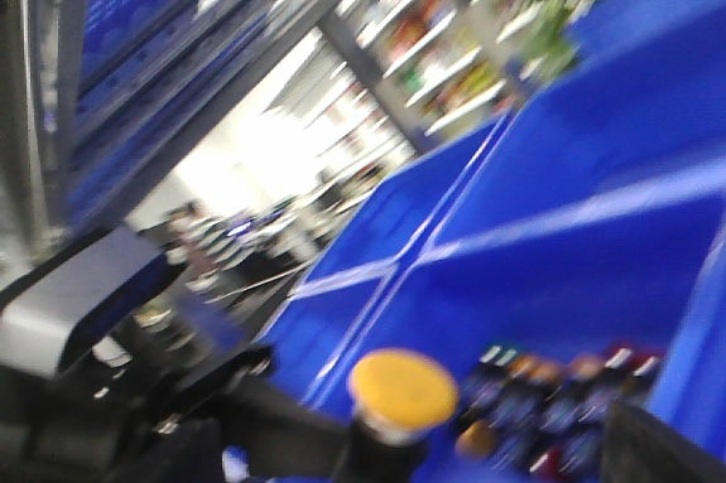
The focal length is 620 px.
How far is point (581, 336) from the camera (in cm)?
62.6
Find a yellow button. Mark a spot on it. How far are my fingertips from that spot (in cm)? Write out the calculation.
Where the fingertips would meet: at (416, 458), depth ≈ 11.7 cm
Yellow button: at (399, 385), depth ≈ 21.6 cm
Forward = object depth - fingertip depth = 21.6 - 11.7 = 9.9 cm
Right of the fingertips ≈ -0.3 cm
Down from the fingertips ≈ 0.2 cm
Distance = sqrt(forward^2 + right^2 + down^2) = sqrt(9.9^2 + (-0.3)^2 + 0.2^2) = 9.9 cm
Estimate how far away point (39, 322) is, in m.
0.219
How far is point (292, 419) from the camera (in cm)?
26.5
